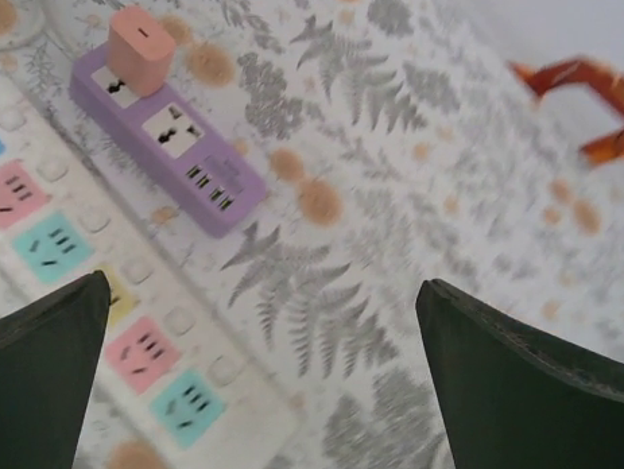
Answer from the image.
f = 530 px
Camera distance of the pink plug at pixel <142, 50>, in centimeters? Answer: That's 32.7 cm.
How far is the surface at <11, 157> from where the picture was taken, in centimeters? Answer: Around 31.1 cm.
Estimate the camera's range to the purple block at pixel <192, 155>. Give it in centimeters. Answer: 36.9 cm.
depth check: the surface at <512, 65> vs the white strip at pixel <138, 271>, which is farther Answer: That's the surface at <512, 65>.
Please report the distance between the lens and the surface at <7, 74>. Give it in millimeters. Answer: Estimated at 355 mm.
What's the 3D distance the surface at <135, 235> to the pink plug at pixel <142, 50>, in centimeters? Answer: Roughly 11.8 cm.
